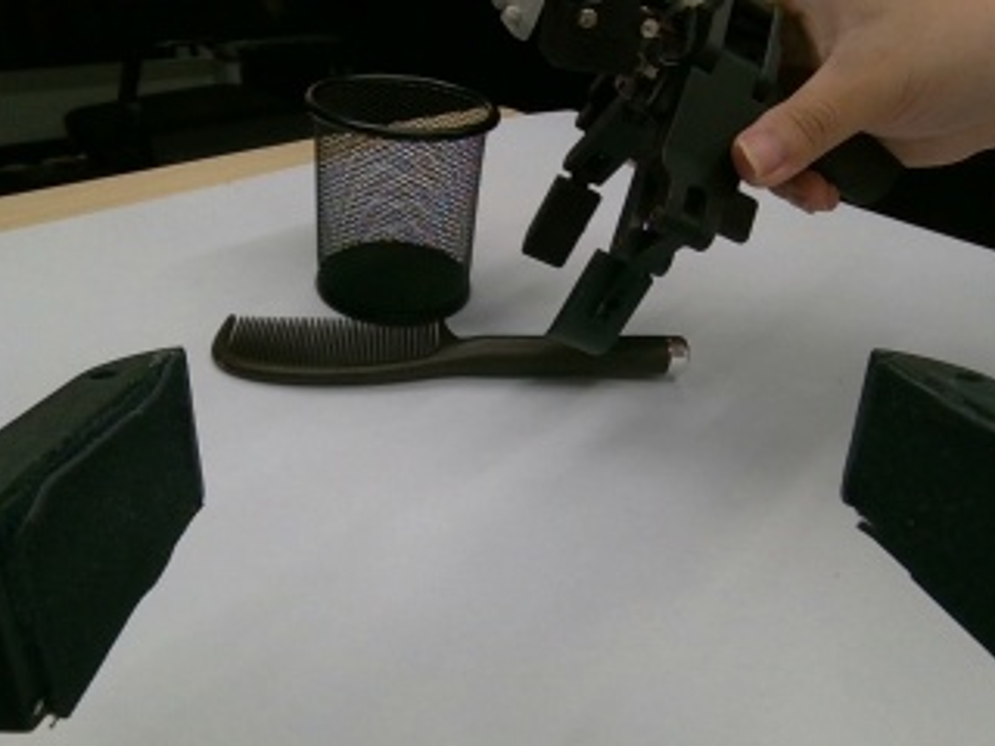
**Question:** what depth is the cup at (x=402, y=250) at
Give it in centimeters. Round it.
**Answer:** About 32 cm.

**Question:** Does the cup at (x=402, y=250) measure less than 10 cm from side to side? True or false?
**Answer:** True.

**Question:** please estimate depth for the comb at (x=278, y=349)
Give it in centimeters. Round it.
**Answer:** It's about 31 cm away.

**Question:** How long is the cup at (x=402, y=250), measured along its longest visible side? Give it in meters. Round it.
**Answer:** Roughly 0.13 m at its longest.

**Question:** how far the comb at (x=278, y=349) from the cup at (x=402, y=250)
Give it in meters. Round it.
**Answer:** approx 0.07 m

